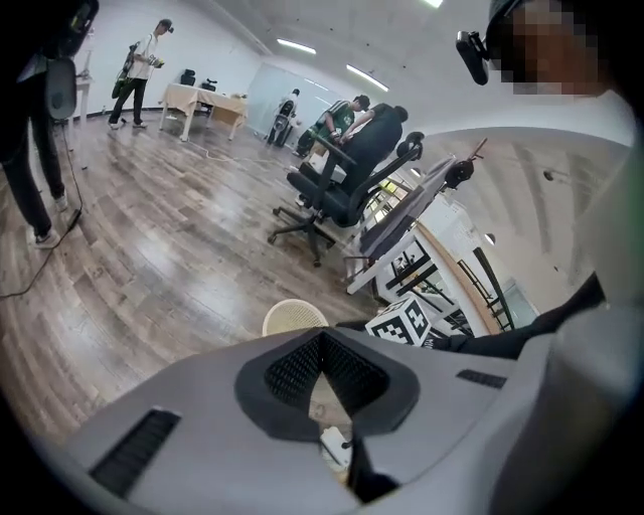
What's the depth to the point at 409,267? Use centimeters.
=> 130.4 cm
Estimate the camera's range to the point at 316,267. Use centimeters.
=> 122.3 cm
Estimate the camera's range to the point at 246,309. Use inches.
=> 27.4 in
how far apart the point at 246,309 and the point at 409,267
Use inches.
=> 53.2 in
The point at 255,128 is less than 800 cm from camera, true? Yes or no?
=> Yes
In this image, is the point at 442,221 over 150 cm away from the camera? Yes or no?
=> No
